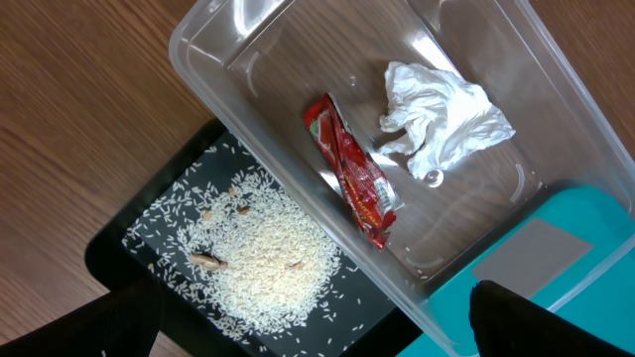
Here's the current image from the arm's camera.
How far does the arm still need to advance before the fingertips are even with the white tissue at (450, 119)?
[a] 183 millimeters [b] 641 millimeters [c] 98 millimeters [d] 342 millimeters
[a] 183 millimeters
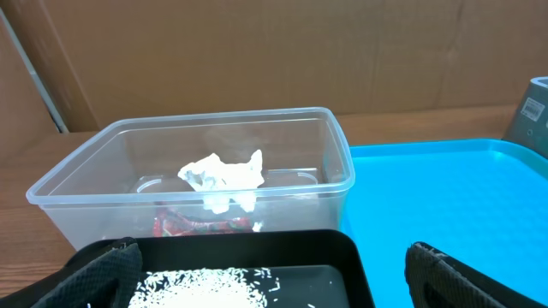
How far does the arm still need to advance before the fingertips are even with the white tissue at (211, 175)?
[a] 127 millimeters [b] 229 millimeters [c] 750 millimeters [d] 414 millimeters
[b] 229 millimeters
